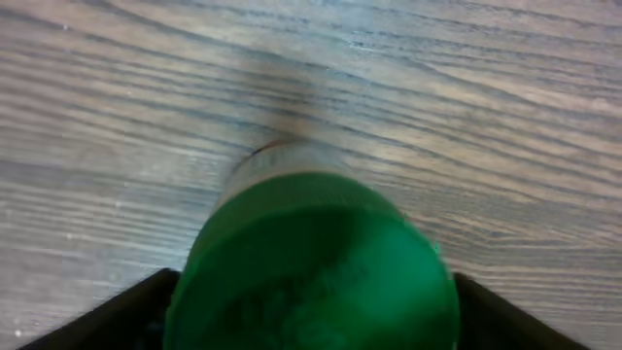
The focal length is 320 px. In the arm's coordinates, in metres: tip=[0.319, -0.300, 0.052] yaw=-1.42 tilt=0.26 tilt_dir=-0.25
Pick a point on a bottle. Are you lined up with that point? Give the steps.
Bottle: at (311, 262)
Going straight down, the gripper lands at: (297, 219)
Error right in the image: about -0.003 m
Error up in the image: about 0.023 m, after correcting for the viewing angle (in raw pixels, the point is below the landing spot)
Image right, in the arm's axes = (cos(yaw), sin(yaw)) = (cos(-1.42), sin(-1.42)) = (0.150, -0.989)
Image up, in the arm's axes = (-sin(yaw), cos(yaw)) = (0.989, 0.150)
Move = error right * image right + error up * image up = -0.003 * (0.150, -0.989) + 0.023 * (0.989, 0.150) = (0.022, 0.006) m
New position = tip + move = (0.319, -0.300) + (0.022, 0.006) = (0.341, -0.294) m
Distance to move = sqrt(0.022^2 + 0.006^2) = 0.023 m
Lined up (within 0.02 m)? 0.023 >= 0.02, so no
